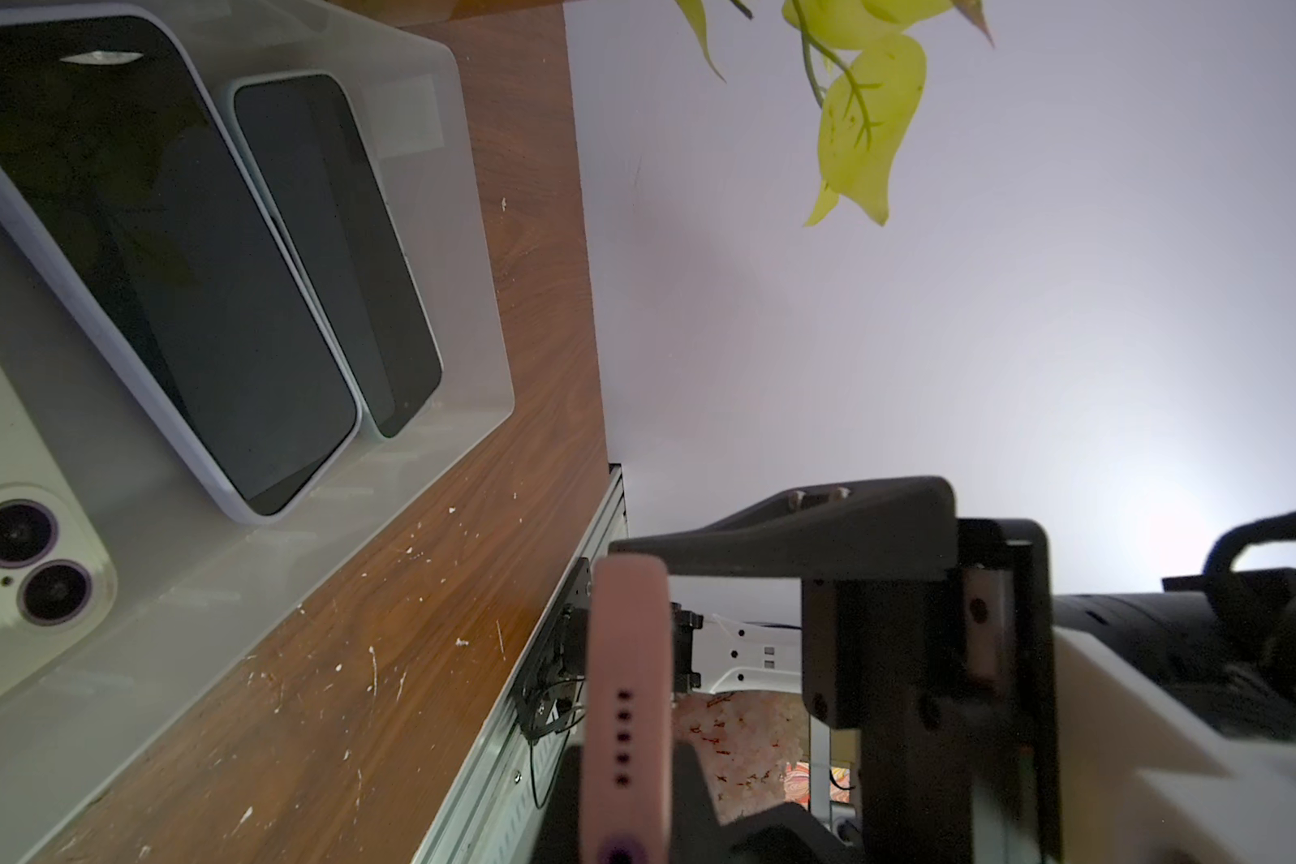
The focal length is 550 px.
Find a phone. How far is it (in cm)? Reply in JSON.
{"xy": [60, 99], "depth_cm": 15.2}
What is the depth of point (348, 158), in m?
0.26
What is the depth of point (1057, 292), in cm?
59.2
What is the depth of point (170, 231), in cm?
18.0
